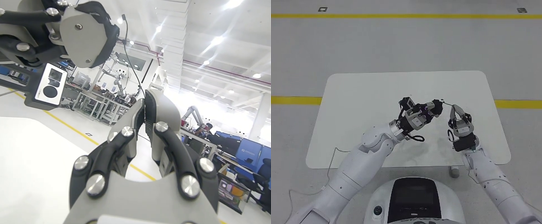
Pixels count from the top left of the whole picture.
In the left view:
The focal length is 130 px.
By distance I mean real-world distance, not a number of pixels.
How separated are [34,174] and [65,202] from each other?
0.128 meters

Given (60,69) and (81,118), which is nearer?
(60,69)

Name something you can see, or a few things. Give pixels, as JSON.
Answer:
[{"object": "thin black zip tie", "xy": [130, 67]}]

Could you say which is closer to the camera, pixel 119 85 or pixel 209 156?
pixel 209 156

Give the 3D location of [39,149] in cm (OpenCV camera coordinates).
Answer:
(-36.3, 13.8, 52.6)

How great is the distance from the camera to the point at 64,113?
3411 millimetres

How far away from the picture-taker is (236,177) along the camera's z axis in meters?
2.712

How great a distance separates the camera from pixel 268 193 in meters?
2.820

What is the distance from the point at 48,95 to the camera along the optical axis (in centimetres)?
18.7

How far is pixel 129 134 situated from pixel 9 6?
0.135 meters

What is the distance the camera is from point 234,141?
2.645 metres

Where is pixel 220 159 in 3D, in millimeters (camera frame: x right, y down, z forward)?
(1925, 1050, 2808)

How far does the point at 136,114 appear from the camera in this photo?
0.332ft

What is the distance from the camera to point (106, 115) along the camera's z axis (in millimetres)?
4348

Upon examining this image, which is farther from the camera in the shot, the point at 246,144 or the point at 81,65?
the point at 246,144

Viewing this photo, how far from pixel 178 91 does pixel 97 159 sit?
23.719ft

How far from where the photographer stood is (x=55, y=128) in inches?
94.76

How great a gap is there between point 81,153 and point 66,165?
0.126 metres
